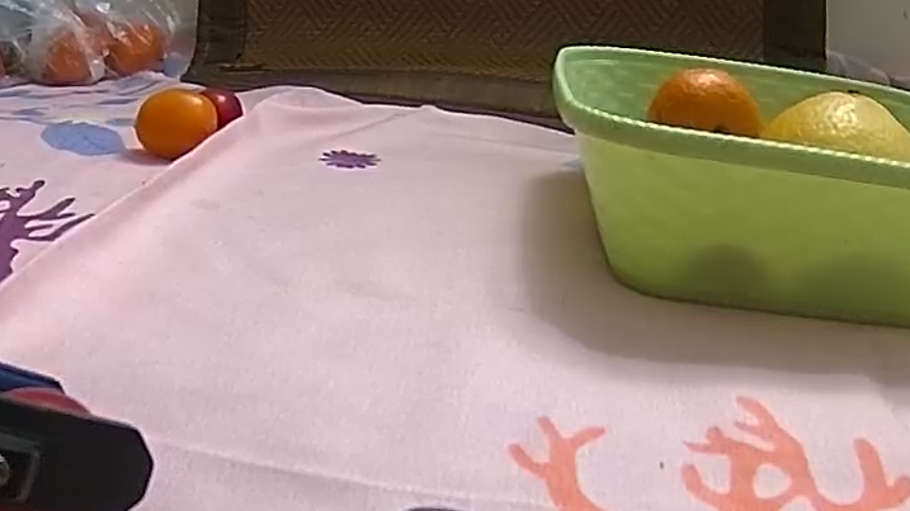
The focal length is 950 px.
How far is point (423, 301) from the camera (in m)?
0.26
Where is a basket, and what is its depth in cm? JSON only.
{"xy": [699, 216], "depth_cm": 25.0}
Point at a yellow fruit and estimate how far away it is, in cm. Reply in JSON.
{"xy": [854, 124], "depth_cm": 25.9}
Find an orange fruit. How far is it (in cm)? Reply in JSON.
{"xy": [713, 102], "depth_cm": 26.9}
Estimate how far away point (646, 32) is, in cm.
51.1
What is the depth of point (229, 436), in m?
0.20
